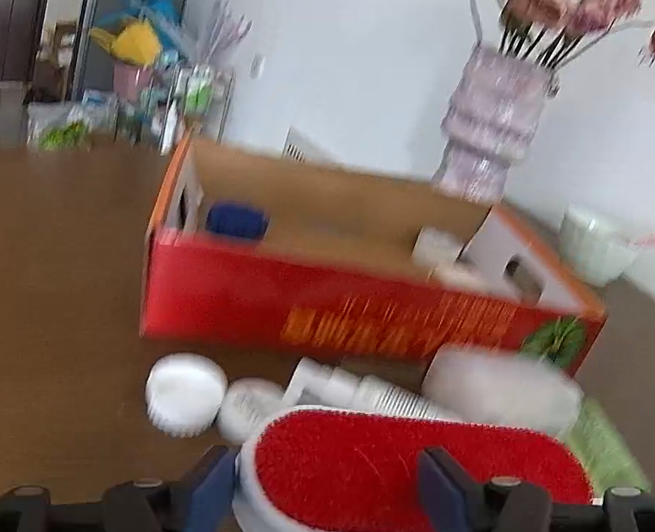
**Question:** If you measured from the camera, would the red cardboard box at (335, 312) or the white cap at (185, 394) be closer?
**Answer:** the white cap

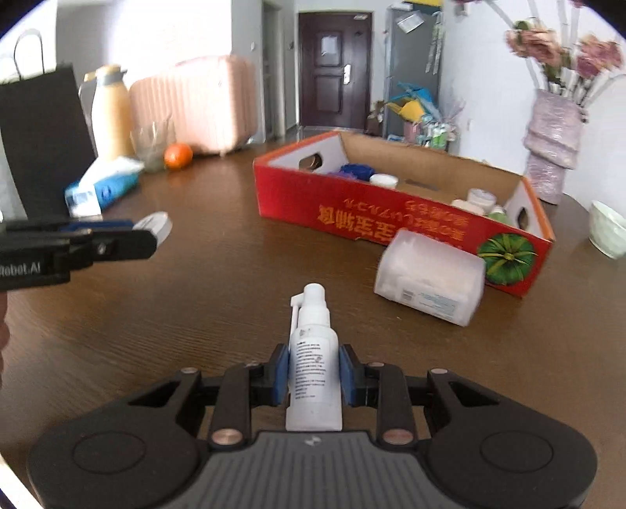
**Question:** If you measured from the camera, would the white spray bottle at (313, 364) or the translucent plastic case at (429, 274) be closer?
**Answer:** the white spray bottle

